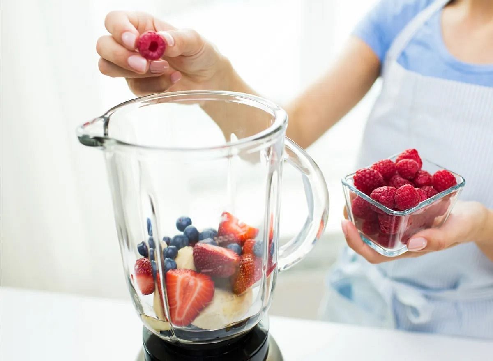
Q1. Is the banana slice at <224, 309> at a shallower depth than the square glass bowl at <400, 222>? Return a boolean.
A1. True

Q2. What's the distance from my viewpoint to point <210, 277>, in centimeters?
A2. I'd estimate 50.3 centimeters.

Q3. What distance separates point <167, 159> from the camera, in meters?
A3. 0.480 meters or so.

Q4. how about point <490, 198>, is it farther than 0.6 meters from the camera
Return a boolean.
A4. True

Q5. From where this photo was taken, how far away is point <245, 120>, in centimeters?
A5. 56.7 centimeters from the camera.

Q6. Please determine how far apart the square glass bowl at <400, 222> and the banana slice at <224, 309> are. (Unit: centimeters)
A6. roughly 16.8 centimeters

